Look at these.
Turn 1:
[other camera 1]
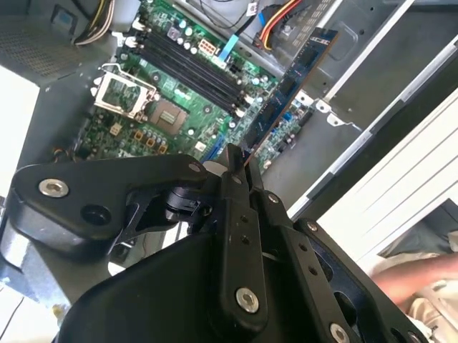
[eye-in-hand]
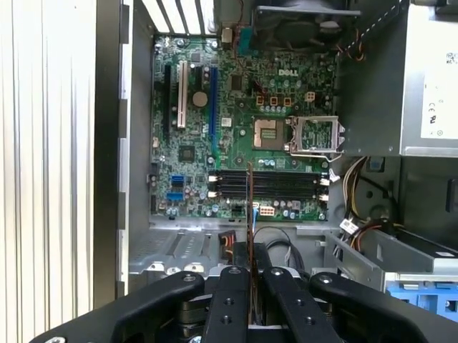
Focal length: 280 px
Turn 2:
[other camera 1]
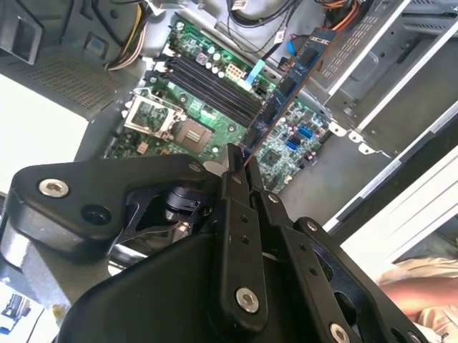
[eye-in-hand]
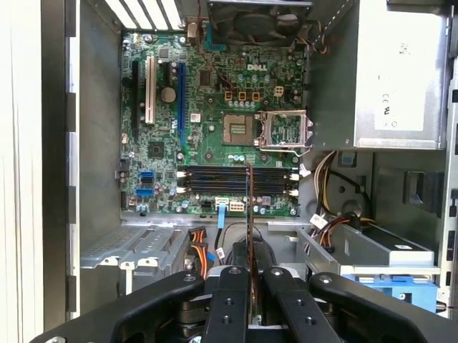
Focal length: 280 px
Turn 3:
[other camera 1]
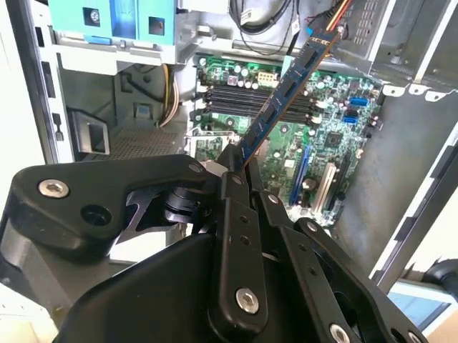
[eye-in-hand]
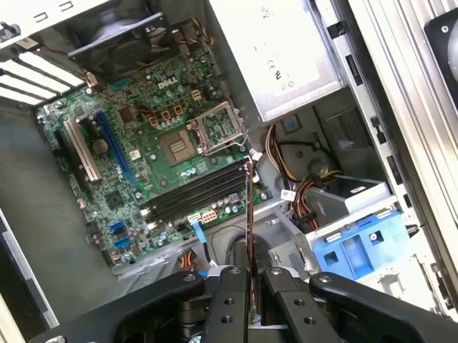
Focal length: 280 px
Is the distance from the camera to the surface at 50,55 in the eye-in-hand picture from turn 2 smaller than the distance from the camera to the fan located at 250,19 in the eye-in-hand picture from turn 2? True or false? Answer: true
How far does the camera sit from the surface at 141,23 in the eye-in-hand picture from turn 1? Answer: about 32.8 cm
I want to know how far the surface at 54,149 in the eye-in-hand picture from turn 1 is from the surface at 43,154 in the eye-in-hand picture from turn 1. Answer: about 1.7 cm
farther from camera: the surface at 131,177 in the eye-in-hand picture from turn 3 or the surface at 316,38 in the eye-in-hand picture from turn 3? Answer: the surface at 131,177 in the eye-in-hand picture from turn 3
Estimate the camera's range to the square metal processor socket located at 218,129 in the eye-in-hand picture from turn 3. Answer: about 38.4 cm
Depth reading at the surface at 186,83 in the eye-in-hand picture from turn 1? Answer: about 37.5 cm
